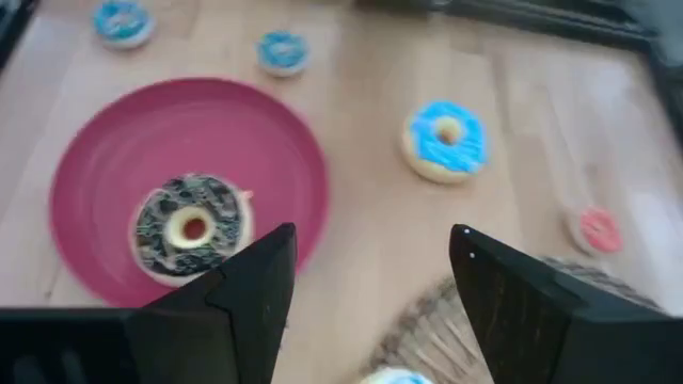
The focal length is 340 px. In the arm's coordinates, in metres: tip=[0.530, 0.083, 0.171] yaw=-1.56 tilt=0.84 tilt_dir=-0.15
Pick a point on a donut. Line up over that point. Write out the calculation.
Donut: at (190, 229)
Going straight down, the gripper lands at: (313, 315)
Offset right in the picture ≈ -0.094 m
Offset up in the picture ≈ 0.052 m
Picture right, in the arm's axes = (cos(yaw), sin(yaw)) = (cos(-1.56), sin(-1.56)) = (0.011, -1.000)
Picture up, in the arm's axes = (-sin(yaw), cos(yaw)) = (1.000, 0.011)
Move = offset right × picture right + offset up × picture up = -0.094 × (0.011, -1.000) + 0.052 × (1.000, 0.011) = (0.051, 0.095) m
New position = tip + move = (0.530, 0.083) + (0.051, 0.095) = (0.581, 0.178) m
Distance to move = √(0.051² + 0.095²) = 0.108 m
Lined up before the move (within 0.02 m)? 0.108 ≥ 0.02, so no
